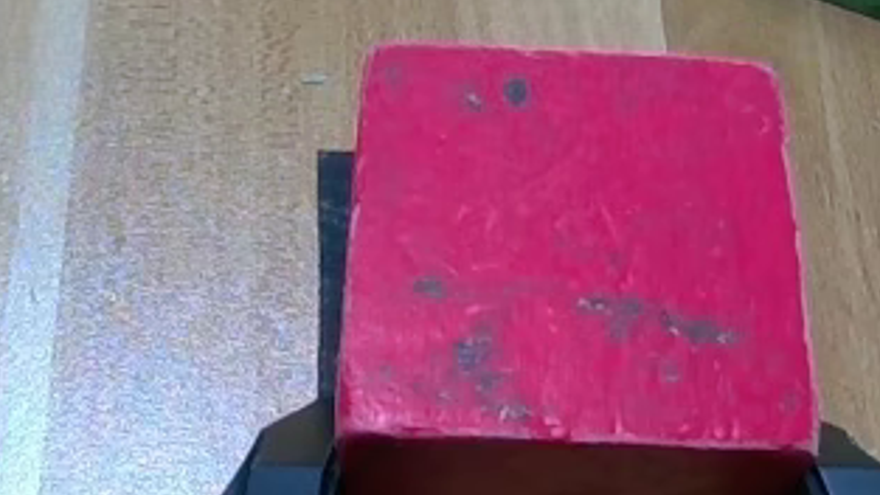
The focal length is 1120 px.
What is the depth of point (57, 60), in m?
0.148
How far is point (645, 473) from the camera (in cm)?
9.7
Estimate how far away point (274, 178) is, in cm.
14.3
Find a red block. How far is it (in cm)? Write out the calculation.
Location: (569, 285)
Opposite edges: (344, 301), (808, 324)
Size in the image = sqrt((808 - 344)^2 + (324 - 301)^2) = 465 px
Physical size ≈ 4.0 cm
Depth = focal length * physical size / size in the image = 1120 * 4.0 / 465 = 9.6 cm
